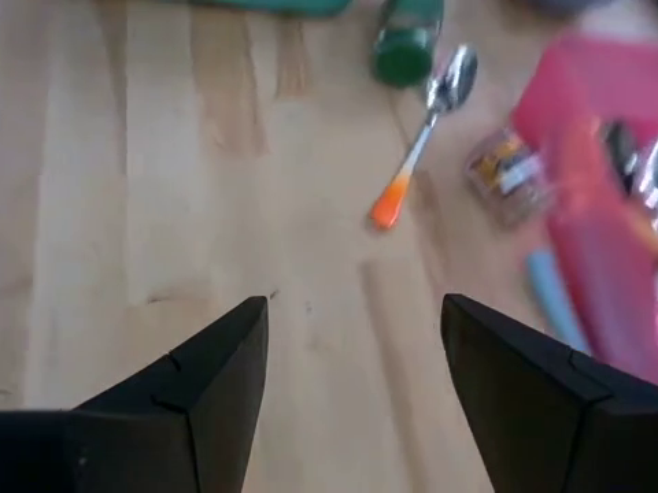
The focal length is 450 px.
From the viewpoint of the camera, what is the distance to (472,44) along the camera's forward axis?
1.276 ft

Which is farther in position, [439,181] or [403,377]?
[439,181]

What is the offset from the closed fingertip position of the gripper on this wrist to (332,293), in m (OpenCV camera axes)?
(-0.007, 0.010, 0.151)

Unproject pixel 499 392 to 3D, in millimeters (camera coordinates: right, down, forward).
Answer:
(33, 28, 87)

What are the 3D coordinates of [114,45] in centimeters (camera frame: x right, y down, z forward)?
(-15.0, -14.0, 30.6)

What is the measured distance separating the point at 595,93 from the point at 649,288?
201mm

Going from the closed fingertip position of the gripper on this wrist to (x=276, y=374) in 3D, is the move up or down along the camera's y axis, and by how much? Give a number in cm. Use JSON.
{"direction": "down", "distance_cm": 4.9}

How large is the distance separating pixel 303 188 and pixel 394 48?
0.123 metres

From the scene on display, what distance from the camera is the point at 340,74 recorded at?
1.114ft

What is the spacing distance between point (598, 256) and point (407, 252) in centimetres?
11.5

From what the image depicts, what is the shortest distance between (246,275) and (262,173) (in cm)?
7.2

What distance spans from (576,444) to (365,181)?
247 mm

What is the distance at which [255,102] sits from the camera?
0.311 m

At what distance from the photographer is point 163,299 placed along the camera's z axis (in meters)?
0.239

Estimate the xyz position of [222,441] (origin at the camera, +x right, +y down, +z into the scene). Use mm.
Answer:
(-17, 32, 72)

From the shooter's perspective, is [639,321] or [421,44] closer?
[639,321]

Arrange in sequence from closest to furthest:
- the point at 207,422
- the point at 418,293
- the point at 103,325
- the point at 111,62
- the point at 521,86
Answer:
the point at 207,422 → the point at 103,325 → the point at 418,293 → the point at 111,62 → the point at 521,86

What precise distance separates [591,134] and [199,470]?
0.307 meters

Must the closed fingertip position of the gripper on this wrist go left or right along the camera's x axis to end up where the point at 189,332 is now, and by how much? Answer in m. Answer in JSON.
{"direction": "left", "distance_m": 0.083}

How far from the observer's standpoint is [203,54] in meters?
0.321

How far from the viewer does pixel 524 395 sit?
0.258 feet

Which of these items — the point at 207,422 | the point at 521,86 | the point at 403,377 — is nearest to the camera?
the point at 207,422

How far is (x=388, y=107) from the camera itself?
0.335m

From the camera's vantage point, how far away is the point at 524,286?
0.953ft

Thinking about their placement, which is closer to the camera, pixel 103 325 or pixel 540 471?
pixel 540 471

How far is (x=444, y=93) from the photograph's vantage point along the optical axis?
33.6 cm

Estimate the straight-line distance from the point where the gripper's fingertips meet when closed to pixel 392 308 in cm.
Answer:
15.9
